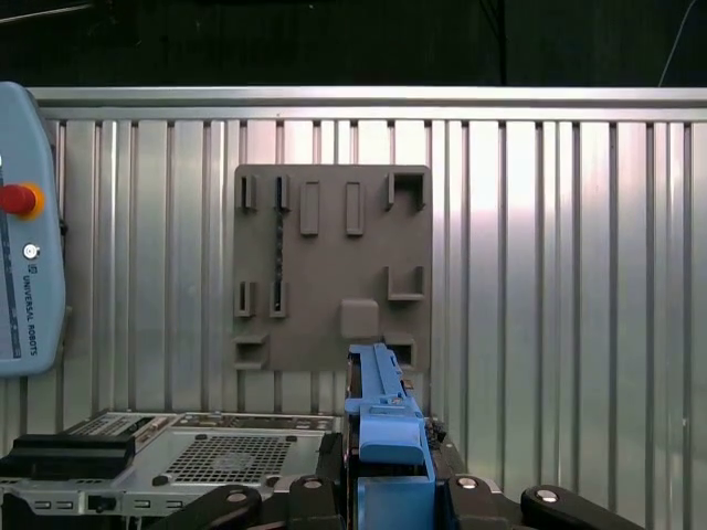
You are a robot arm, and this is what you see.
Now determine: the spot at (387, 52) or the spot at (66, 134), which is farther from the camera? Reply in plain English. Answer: That would be the spot at (387, 52).
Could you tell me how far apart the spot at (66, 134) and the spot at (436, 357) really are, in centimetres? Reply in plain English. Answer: Just about 46.6 centimetres.
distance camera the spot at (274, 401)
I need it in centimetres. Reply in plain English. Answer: It's about 46.4 centimetres away.
